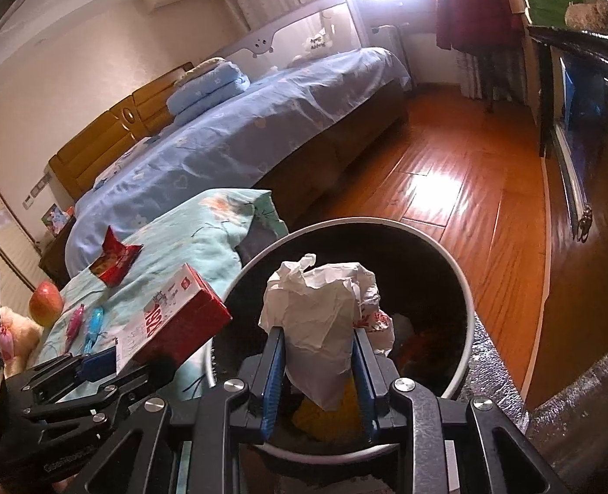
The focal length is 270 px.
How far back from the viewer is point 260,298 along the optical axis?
250 mm

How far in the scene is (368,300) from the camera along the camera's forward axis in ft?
0.392

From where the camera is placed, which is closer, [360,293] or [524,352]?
[360,293]

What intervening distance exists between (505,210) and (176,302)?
988 mm

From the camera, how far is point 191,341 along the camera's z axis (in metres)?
0.147

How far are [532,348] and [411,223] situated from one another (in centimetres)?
56.6

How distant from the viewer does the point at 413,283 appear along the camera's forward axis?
0.233 m

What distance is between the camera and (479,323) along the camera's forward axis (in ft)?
1.171

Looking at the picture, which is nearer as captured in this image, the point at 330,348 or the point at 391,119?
the point at 330,348

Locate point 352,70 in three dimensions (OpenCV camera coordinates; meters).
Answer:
(0.207, -0.793, 0.996)

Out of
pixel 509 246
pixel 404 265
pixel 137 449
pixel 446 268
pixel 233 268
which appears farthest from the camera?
pixel 509 246

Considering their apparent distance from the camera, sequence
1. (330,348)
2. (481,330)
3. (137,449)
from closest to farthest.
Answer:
(137,449) < (330,348) < (481,330)

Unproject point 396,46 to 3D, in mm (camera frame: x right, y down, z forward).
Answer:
(658, -1502, 1487)

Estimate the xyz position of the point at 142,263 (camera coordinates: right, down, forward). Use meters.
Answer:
(-0.216, 0.018, 0.311)

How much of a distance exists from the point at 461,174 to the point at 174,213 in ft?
3.444

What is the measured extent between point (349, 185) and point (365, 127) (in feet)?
0.999

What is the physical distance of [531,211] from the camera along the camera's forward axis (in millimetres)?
686

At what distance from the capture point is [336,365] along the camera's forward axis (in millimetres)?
103

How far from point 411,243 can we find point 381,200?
837 millimetres

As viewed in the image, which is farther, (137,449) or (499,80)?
(499,80)

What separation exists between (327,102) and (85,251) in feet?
3.052

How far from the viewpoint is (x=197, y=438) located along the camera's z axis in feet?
0.169

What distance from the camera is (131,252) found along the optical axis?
1.038 feet
